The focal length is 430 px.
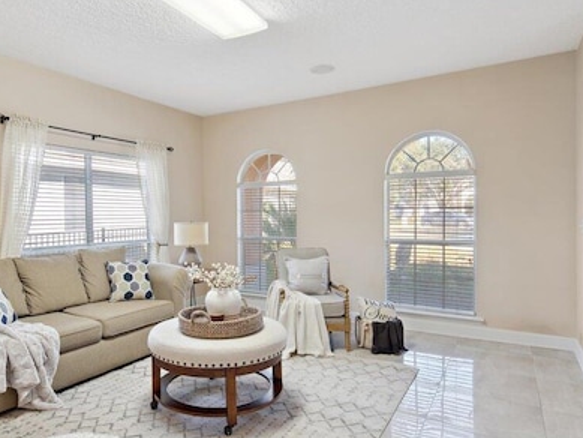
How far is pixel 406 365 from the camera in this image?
375cm

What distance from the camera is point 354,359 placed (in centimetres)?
386

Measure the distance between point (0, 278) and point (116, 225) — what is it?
160 cm

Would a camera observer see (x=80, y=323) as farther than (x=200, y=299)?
No

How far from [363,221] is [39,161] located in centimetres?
348

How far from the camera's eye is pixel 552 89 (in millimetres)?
4329

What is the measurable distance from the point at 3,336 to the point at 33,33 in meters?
2.29

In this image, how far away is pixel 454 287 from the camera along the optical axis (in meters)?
4.72

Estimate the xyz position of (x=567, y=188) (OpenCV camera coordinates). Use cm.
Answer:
(248, -27, 429)

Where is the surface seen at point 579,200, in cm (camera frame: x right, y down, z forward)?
(247, -15, 412)

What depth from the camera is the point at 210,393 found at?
300cm

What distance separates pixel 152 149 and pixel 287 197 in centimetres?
181

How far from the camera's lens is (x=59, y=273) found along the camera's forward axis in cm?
355

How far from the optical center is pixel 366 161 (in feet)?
16.6

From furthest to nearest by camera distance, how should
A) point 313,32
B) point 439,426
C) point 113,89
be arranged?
point 113,89 → point 313,32 → point 439,426

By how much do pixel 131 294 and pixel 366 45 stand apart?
3.09 meters

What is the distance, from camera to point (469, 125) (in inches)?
183

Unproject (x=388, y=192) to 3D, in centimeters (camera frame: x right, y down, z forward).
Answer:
(106, -29, 499)

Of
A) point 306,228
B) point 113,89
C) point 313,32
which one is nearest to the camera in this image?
point 313,32

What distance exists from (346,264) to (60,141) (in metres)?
3.42

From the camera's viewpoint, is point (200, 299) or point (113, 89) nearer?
point (113, 89)

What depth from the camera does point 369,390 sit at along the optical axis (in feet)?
10.5

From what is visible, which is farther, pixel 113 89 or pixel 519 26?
pixel 113 89
